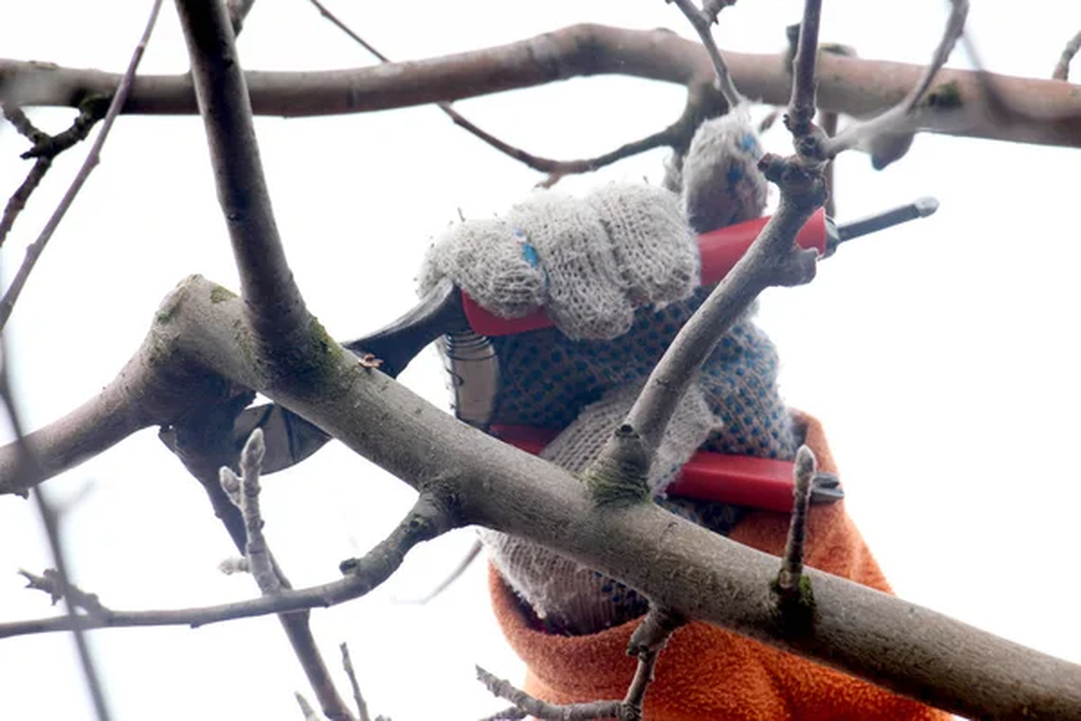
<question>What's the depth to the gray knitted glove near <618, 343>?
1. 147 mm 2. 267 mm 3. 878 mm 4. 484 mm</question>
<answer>4.</answer>
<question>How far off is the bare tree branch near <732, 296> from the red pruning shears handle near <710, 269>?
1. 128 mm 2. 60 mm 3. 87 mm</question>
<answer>3.</answer>
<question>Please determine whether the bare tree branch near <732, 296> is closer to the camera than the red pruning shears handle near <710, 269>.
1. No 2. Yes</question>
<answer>2.</answer>
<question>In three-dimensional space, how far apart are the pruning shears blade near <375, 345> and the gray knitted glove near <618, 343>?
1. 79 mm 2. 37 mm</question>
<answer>1.</answer>
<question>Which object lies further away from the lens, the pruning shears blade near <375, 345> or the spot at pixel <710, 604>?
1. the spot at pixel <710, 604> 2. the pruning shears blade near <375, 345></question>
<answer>2.</answer>
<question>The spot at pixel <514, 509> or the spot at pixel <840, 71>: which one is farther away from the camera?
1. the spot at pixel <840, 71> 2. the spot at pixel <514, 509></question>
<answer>1.</answer>
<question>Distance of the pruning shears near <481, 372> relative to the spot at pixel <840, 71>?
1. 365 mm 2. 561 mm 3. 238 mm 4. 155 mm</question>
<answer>4.</answer>
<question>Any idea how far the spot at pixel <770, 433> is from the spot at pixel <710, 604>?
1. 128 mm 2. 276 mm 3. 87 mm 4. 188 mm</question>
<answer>1.</answer>
